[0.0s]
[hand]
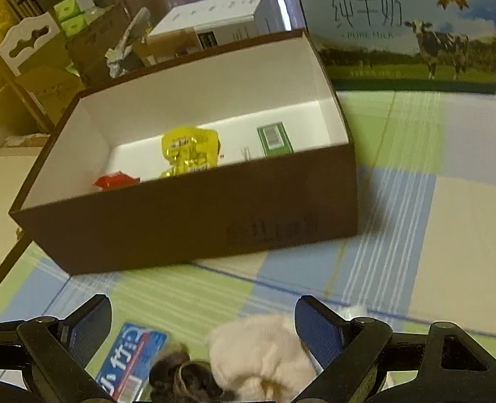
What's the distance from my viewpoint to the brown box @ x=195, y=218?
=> 32.7cm
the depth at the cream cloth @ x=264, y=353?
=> 24.0cm
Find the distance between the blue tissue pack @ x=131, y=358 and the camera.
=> 28.2cm
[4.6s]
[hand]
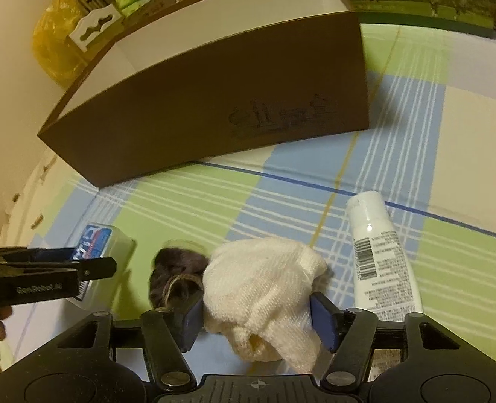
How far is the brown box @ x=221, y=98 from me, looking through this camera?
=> 22.4cm
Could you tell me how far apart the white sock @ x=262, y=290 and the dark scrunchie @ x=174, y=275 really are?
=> 6.7cm
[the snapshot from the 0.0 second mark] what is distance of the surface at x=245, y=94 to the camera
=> 50.5cm
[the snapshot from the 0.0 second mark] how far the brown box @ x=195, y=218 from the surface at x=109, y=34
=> 115.0cm
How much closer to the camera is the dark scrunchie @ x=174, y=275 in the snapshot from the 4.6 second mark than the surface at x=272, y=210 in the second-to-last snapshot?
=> 15.7cm
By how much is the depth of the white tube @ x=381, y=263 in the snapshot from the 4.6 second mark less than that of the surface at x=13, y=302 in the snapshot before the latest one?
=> 24.0cm
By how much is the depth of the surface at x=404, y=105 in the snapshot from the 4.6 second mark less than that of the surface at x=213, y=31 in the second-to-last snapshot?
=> 25.9cm
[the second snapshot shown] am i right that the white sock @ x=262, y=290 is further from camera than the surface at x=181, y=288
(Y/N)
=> N
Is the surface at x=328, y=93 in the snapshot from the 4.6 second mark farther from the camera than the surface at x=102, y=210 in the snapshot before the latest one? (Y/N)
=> N
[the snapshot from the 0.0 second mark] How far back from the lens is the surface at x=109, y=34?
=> 118.2cm
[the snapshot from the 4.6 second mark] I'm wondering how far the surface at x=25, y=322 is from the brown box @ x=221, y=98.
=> 37.2cm
